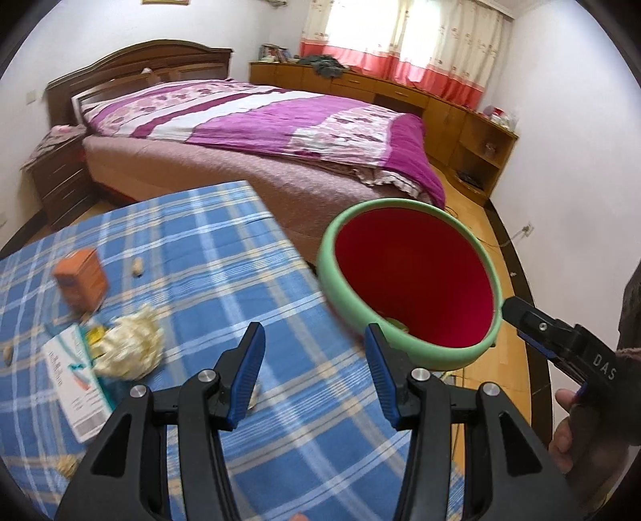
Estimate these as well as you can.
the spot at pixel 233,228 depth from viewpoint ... 297 millimeters
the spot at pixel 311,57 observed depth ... 2252 millimeters
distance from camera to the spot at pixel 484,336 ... 218 millimeters
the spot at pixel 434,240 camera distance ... 352 millimeters
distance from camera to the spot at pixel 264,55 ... 2396 millimeters
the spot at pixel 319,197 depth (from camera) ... 645 millimeters
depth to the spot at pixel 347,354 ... 203 millimeters
